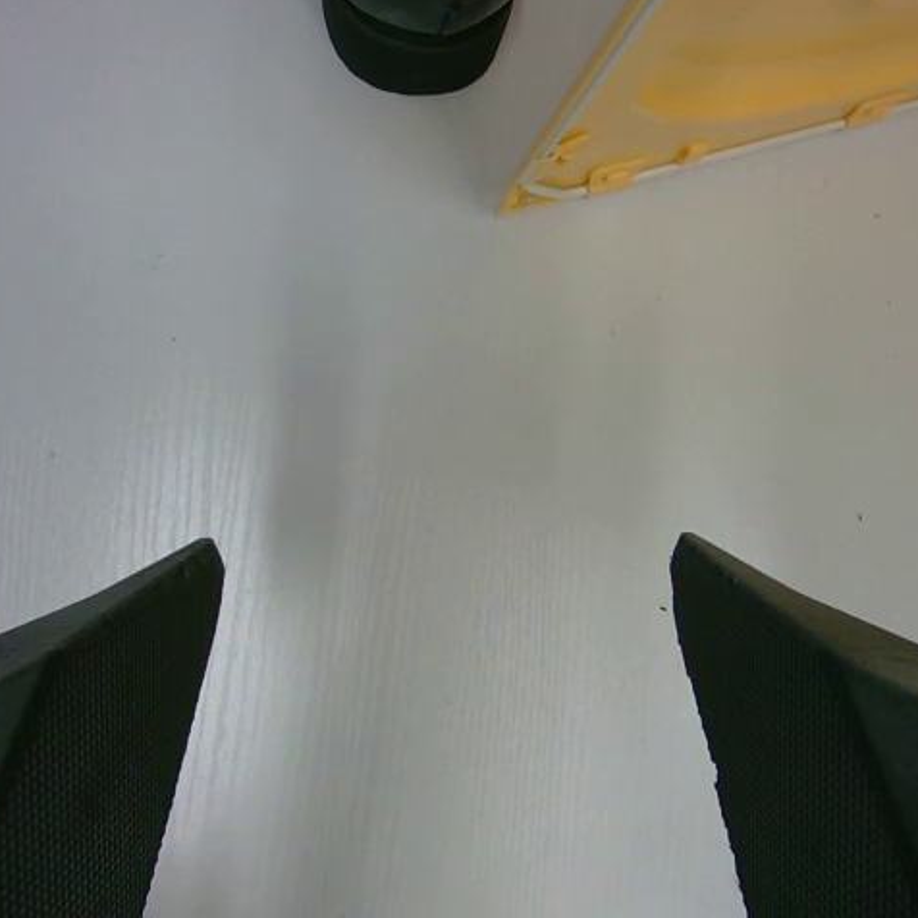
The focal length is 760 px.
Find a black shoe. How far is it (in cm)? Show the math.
Position in the image: (409, 41)
Edges: (334, 43), (498, 43)
Apparent size = 498 - 334 = 164 px
Physical size ≈ 6.4 cm
Depth = focal length × physical size / apparent size = 760 × 6.4 / 164 = 29.7 cm
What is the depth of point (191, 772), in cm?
28.7
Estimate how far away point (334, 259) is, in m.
0.300
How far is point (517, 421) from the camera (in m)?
0.312
